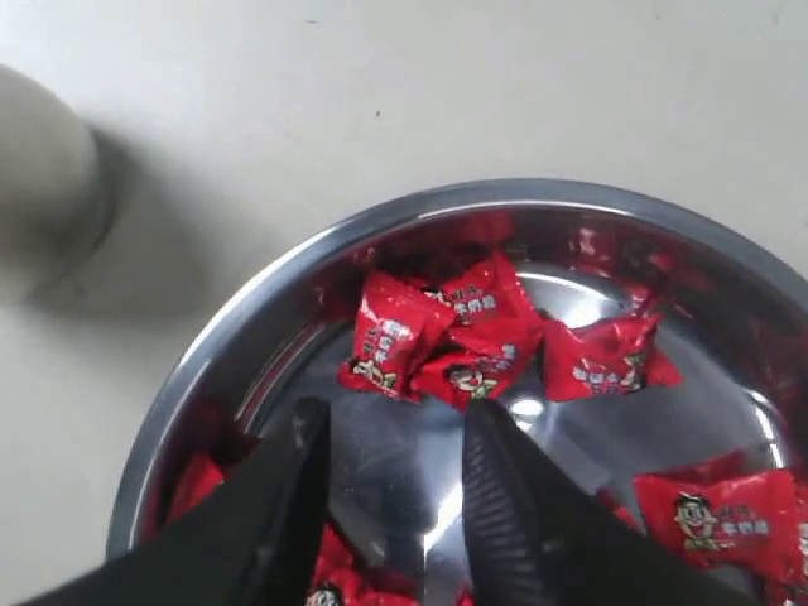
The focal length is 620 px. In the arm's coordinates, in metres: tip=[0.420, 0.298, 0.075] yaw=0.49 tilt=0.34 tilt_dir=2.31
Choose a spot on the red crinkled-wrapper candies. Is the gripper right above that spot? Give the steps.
Red crinkled-wrapper candies: pixel (474, 333)
Spot straight below the gripper: (416, 374)
Gap right in the picture ≈ 0.017 m
Gap up in the picture ≈ 0.013 m
Picture right, in the arm's axes = (cos(yaw), sin(yaw)) = (cos(0.49), sin(0.49)) = (0.882, 0.471)
Picture up, in the arm's axes = (-sin(yaw), cos(yaw)) = (-0.471, 0.882)
Move = gap right × picture right + gap up × picture up = 0.017 × (0.882, 0.471) + 0.013 × (-0.471, 0.882) = (0.009, 0.019) m
Target = tip + move = (0.420, 0.298) + (0.009, 0.019) = (0.429, 0.317) m
Length of the move = √(0.009² + 0.019²) = 0.021 m
Lined up (within 0.02 m)? 0.021 ≥ 0.02, so no
